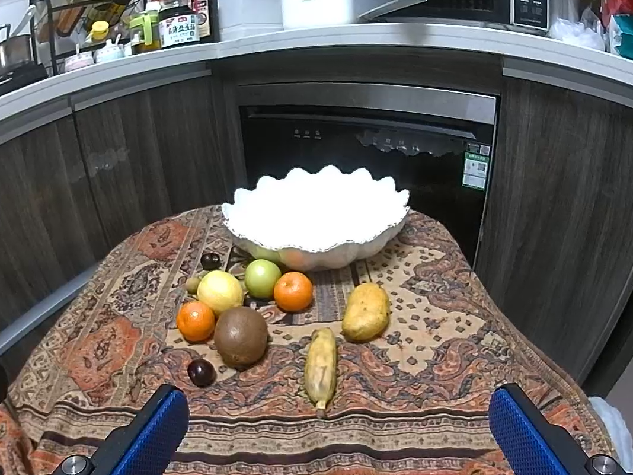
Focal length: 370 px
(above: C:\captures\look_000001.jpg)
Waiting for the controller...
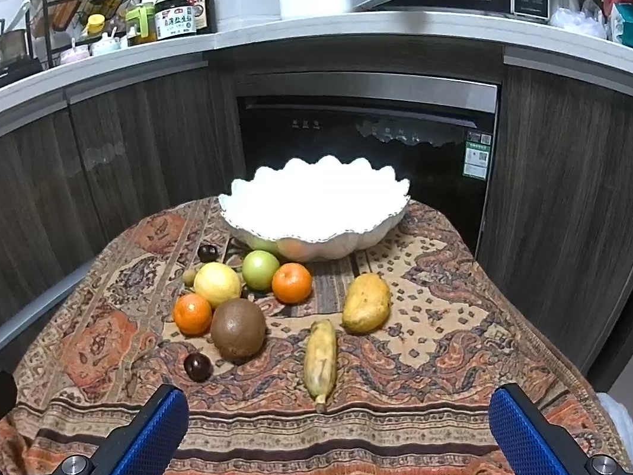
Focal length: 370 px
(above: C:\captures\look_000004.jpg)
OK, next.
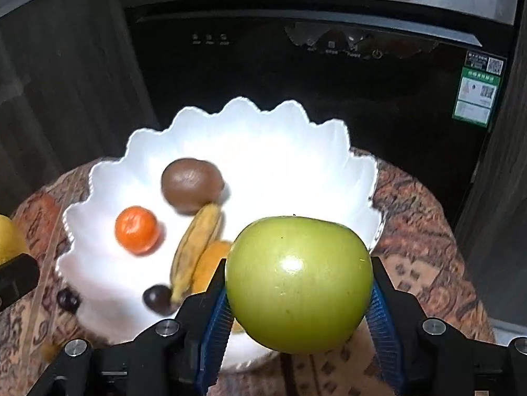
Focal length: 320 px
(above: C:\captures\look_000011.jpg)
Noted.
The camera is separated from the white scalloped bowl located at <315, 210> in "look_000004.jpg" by 0.602 m.
